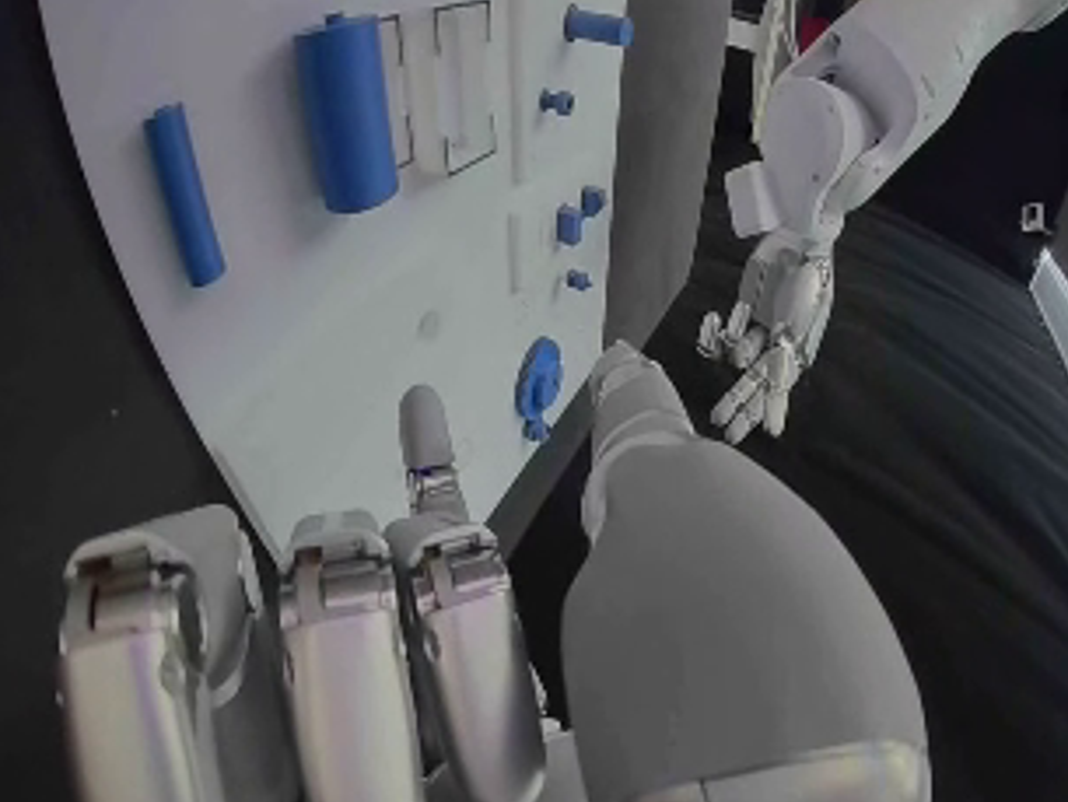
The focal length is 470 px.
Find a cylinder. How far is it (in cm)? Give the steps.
Position in the image: (341, 110)
Edge pixels: (334, 15), (357, 213)
Size in pixels = √((357 − 334)² + (213 − 15)²) = 199 px
Physical size ≈ 6.2 cm
Distance from the camera = focal length × physical size / size in pixels = 470 × 6.2 / 199 = 14.6 cm
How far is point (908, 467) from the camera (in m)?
1.073
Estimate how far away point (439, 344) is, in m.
0.282
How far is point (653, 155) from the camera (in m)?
0.498
